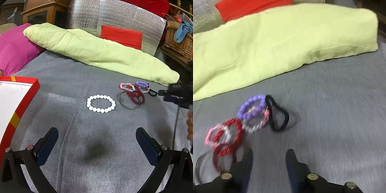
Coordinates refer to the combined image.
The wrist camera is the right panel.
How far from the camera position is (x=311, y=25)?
234 millimetres

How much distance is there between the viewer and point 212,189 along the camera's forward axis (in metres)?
0.051

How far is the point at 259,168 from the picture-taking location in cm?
14.7

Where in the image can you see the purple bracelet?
(252, 106)

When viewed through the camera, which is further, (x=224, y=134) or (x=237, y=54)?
(x=237, y=54)

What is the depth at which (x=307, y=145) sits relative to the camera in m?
0.159

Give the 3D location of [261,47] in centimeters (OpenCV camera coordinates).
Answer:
(-5.5, -10.4, 25.7)

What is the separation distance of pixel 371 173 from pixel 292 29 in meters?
0.278

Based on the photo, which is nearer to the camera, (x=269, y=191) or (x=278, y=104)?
(x=269, y=191)

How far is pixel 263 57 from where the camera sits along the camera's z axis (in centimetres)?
25.3

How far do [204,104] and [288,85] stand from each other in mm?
204

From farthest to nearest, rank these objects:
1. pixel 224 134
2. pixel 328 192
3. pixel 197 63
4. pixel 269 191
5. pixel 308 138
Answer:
1. pixel 197 63
2. pixel 224 134
3. pixel 308 138
4. pixel 269 191
5. pixel 328 192

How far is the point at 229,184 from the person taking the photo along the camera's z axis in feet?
0.203

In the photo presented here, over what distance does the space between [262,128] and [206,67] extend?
0.195 meters

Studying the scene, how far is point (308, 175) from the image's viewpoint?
0.246ft

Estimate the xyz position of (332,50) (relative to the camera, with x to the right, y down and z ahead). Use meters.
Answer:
(0.087, -0.093, 0.236)

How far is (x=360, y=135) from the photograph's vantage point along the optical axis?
154 millimetres

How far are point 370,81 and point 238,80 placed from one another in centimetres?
26.5
